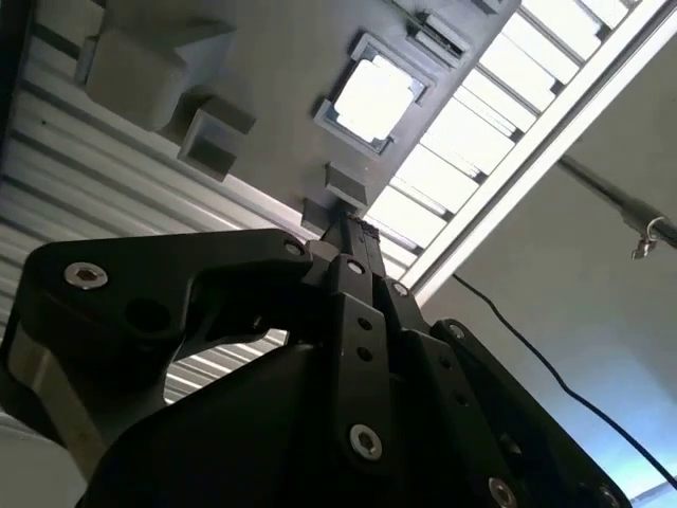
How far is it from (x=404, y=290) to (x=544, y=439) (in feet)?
0.179

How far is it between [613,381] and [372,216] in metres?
1.780

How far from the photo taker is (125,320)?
6.6 cm

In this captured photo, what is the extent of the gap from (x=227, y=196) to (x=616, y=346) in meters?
1.711

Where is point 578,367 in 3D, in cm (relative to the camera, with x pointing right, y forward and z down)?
(93.3, 161.0, 44.5)

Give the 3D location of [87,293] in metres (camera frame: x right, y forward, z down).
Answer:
(-0.041, 0.067, 0.007)

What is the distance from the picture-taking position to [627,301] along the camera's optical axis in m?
1.437

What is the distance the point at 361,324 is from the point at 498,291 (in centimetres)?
143.0

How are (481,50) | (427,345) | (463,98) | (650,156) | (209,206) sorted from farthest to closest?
(650,156) > (209,206) > (463,98) > (481,50) > (427,345)

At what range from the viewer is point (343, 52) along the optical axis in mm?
274

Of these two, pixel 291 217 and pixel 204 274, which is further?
pixel 291 217

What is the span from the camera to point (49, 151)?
1.023ft

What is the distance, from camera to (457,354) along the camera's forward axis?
11.0cm

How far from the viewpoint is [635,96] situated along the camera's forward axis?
43.01 inches

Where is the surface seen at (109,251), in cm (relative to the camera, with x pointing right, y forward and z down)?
(-4.3, 7.8, 0.0)

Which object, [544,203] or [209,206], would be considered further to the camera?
[544,203]

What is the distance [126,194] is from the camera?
0.331 meters

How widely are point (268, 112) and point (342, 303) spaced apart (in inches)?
9.14

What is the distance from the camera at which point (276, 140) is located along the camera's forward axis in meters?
0.304

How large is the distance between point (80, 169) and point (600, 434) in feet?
7.124

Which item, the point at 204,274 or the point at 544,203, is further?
the point at 544,203

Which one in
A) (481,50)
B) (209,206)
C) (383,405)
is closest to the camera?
(383,405)

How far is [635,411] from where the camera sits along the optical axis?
1.773 m
